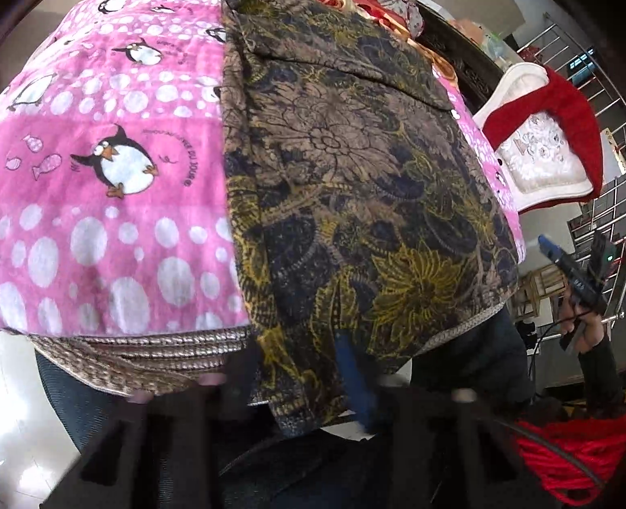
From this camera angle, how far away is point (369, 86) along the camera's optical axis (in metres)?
0.26

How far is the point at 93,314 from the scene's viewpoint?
0.07 meters

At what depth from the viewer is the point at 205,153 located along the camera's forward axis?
12.9cm

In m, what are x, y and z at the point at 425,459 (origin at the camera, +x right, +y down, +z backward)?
(0.029, 0.050, -0.041)

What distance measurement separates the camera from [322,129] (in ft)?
0.60

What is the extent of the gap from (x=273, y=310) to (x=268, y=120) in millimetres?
135

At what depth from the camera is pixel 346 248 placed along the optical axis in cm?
15.1

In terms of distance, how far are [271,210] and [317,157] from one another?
63 mm

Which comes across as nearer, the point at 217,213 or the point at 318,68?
the point at 217,213

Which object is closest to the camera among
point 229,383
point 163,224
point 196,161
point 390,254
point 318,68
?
point 229,383

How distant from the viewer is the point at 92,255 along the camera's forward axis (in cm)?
7.7

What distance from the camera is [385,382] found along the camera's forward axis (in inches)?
3.01

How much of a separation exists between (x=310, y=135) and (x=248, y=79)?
0.08m

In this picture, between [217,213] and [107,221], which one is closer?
[107,221]

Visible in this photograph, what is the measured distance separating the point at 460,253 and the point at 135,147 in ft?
0.88

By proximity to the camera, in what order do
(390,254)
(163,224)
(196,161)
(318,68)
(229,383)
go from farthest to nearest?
(318,68), (390,254), (196,161), (163,224), (229,383)

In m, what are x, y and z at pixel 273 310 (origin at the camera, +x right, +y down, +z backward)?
(-0.018, 0.026, -0.113)

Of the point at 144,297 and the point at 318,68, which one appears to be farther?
the point at 318,68

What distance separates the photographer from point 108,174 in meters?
0.09

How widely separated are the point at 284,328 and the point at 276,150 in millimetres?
112

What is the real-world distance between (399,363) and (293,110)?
0.21 m

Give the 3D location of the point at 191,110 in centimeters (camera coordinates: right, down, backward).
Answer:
(-8.2, -10.1, -13.5)

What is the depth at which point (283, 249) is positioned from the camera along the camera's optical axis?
0.13 m
